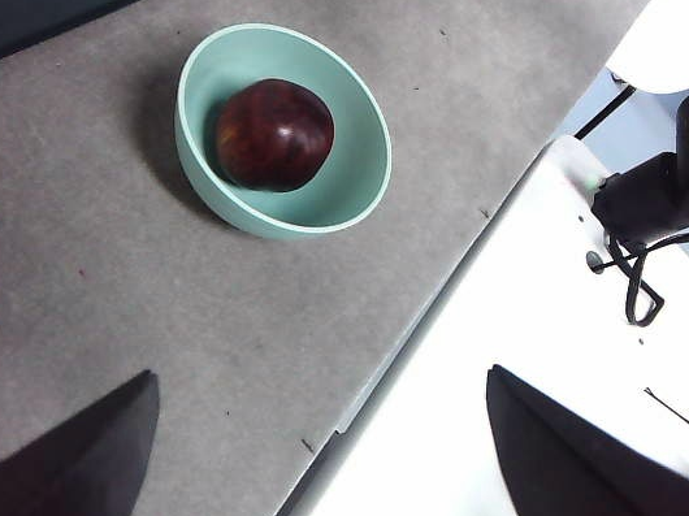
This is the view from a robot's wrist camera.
Tell me the along-axis distance from the gripper's tips to the red apple.
A: 95 millimetres
B: 24 millimetres
C: 48 millimetres
D: 190 millimetres
D: 190 millimetres
Could you tell me how far to the left or right the red apple is from the fingers?
A: left: 25 millimetres
B: right: 25 millimetres
A: left: 25 millimetres
